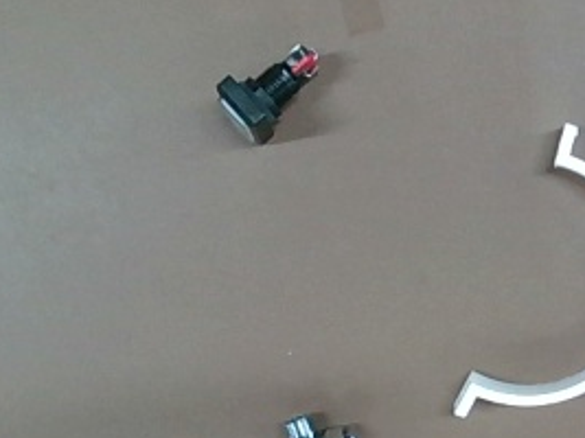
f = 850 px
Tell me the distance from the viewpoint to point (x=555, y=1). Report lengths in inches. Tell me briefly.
Point (x=555, y=1) appears at a camera distance of 20.7in.
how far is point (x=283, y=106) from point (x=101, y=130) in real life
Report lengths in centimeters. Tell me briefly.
Measured point to point, point (x=101, y=130) and point (x=283, y=106) are 12.5cm apart.
